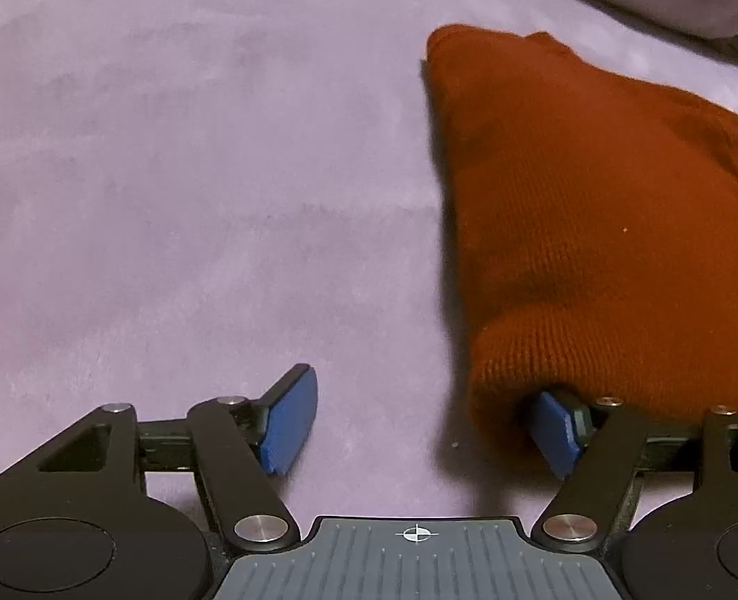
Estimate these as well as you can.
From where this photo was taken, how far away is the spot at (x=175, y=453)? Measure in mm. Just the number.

94

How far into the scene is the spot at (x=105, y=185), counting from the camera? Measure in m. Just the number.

0.205

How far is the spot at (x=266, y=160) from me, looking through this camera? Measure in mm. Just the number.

231

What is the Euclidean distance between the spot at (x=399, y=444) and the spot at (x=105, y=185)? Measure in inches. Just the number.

6.4

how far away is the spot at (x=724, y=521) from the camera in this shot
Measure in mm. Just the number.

55

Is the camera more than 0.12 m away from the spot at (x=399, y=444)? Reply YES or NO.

YES.

